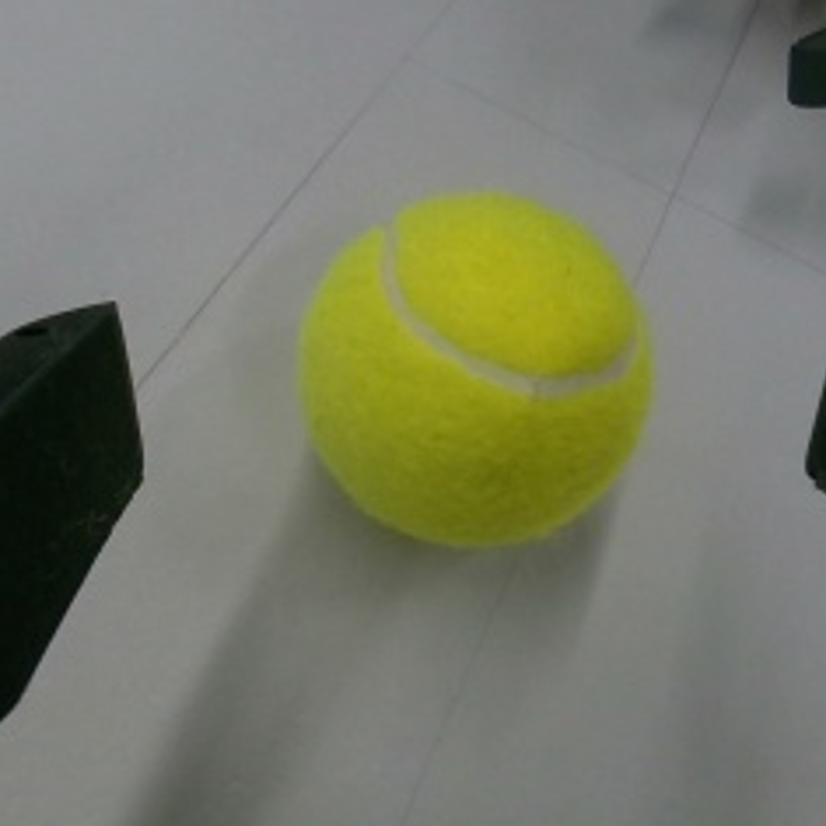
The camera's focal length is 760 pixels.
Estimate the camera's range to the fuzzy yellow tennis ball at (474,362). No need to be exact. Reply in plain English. It's 5 inches away.
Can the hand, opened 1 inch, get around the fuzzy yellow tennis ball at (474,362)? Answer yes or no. no
